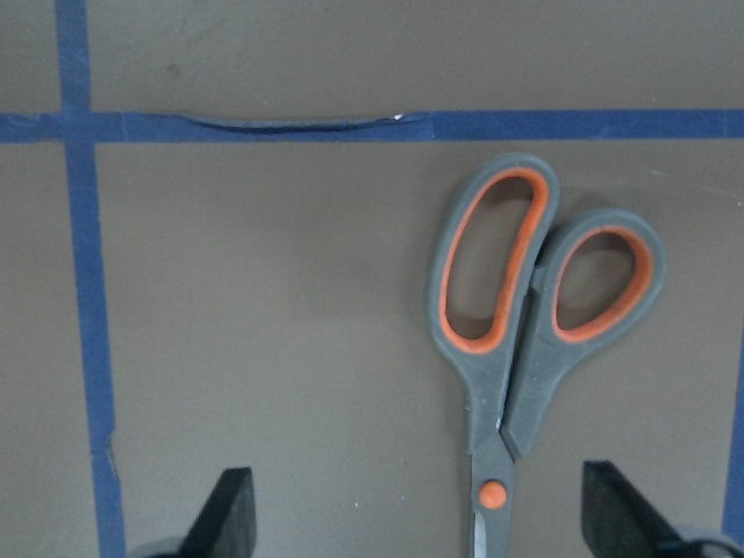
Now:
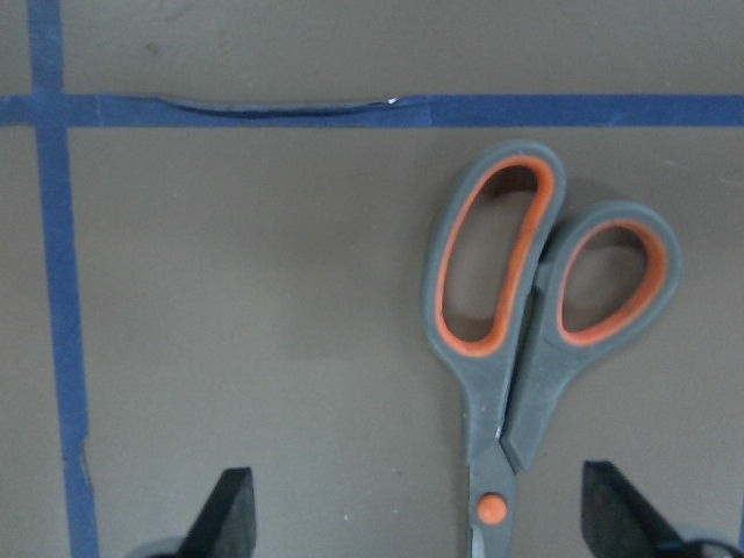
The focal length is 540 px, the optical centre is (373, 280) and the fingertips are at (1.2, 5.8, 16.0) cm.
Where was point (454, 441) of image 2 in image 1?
[457, 432]
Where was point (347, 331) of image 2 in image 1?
[356, 330]
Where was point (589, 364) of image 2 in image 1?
[582, 359]
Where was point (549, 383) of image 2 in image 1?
[545, 377]
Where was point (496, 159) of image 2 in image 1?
[495, 171]
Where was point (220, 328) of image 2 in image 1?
[237, 328]
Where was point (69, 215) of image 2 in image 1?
[96, 225]
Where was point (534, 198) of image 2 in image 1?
[530, 206]
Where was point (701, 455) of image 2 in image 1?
[688, 443]
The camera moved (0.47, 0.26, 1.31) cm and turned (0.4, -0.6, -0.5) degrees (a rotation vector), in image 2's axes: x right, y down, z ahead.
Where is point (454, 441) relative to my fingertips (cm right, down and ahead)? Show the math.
Same point in image 1: (457, 432)
Lens distortion: small
With the camera's turn undone = (457, 432) rotated by (-0.4, 0.6, 0.5) degrees = (462, 437)
Parallax in x = 462 - 454 = 8 px, too small to triangulate
Estimated depth: about 18.7 cm
Right of the camera = (x - centre x) * depth / focal length = (454 - 373) * 18.7 / 540 = 2.8 cm
Down from the camera = (y - centre y) * depth / focal length = (441 - 280) * 18.7 / 540 = 5.6 cm
From the fingertips = (right, down, depth) - fingertips = (2.8, 5.6, 18.7) - (1.2, 5.8, 16.0) = (1.6, -0.2, 2.7) cm
Between the fingers? no
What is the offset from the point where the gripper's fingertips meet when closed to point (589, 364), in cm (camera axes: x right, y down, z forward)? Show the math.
Same point in image 1: (582, 359)
Lens distortion: small
With the camera's turn undone = (582, 359) rotated by (-0.4, 0.6, 0.5) degrees = (588, 365)
Parallax in x = 588 - 589 = -1 px, too small to triangulate
Estimated depth: about 17.9 cm
Right of the camera = (x - centre x) * depth / focal length = (589 - 373) * 17.9 / 540 = 7.2 cm
Down from the camera = (y - centre y) * depth / focal length = (364 - 280) * 17.9 / 540 = 2.8 cm
From the fingertips = (right, down, depth) - fingertips = (7.2, 2.8, 17.9) - (1.2, 5.8, 16.0) = (6.0, -3.0, 1.9) cm
Between the fingers? no
